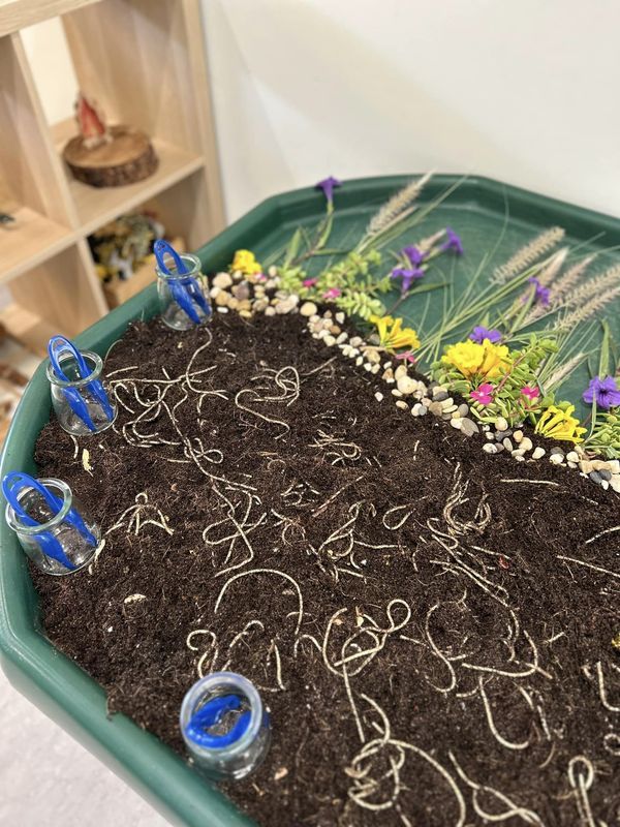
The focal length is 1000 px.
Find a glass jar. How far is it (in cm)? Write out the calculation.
Location: (225, 726)
Opposite edges: (215, 672), (236, 779)
Size in the image = √((236 − 215)² + (779 − 672)²) = 109 px
Real size ≈ 8.8 cm
Depth = focal length × real size ÷ size in the image = 1000 × 8.8 ÷ 109 = 80.7 cm
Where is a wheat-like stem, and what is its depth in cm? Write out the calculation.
Location: (528, 254)
Opposite edges: (492, 281), (561, 228)
Size in the image = √((561 − 492)² + (281 − 228)²) = 87 px
Real size ≈ 10.2 cm
Depth = focal length × real size ÷ size in the image = 1000 × 10.2 ÷ 87 = 117.2 cm
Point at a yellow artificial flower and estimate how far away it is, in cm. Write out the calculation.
Location: (477, 359)
Opposite edges: (443, 356), (509, 362)
Size in the image = √((509 − 443)² + (362 − 356)²) = 66 px
Real size ≈ 6.9 cm
Depth = focal length × real size ÷ size in the image = 1000 × 6.9 ÷ 66 = 104.5 cm
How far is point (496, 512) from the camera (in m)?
0.936
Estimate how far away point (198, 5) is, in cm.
129.1
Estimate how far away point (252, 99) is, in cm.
135.2
